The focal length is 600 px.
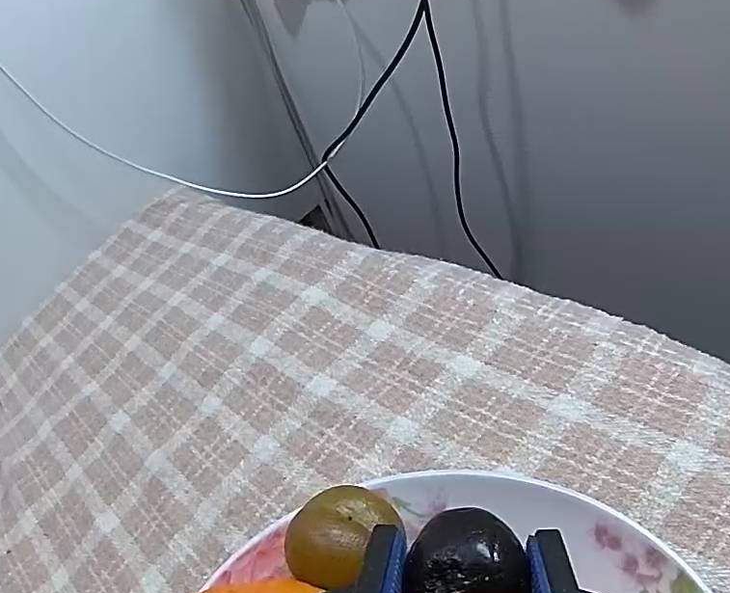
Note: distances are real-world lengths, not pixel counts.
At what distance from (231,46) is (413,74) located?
191 mm

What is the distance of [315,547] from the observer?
149 mm

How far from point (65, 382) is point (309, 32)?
342 millimetres

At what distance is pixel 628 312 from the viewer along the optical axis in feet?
1.43

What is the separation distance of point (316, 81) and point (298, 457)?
1.289 ft

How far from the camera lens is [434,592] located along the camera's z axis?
3.91 inches

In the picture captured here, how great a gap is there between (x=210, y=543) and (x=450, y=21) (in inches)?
13.78

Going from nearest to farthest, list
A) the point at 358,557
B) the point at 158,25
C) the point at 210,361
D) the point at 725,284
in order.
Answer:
1. the point at 358,557
2. the point at 210,361
3. the point at 725,284
4. the point at 158,25

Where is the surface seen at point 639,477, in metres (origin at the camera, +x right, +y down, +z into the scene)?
(0.093, 0.060, 0.179)

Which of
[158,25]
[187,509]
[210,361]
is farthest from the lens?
[158,25]

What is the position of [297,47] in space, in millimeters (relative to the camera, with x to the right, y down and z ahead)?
(-68, -229, 512)

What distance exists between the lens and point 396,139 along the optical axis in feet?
1.66

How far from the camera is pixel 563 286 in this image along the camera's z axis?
1.567 ft

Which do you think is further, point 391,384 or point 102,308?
point 102,308

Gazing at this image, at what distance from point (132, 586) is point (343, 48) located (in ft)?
1.39

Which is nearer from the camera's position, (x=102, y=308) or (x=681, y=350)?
(x=681, y=350)

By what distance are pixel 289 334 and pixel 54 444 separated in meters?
0.16

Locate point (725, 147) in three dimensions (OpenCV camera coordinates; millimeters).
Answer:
(201, -95, 290)

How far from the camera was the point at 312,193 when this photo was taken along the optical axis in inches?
24.81

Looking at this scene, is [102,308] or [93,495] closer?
[93,495]

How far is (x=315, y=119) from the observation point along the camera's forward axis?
1.867 ft

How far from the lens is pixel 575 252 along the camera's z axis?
0.44 m

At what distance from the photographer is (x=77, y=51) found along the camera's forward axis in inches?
16.45
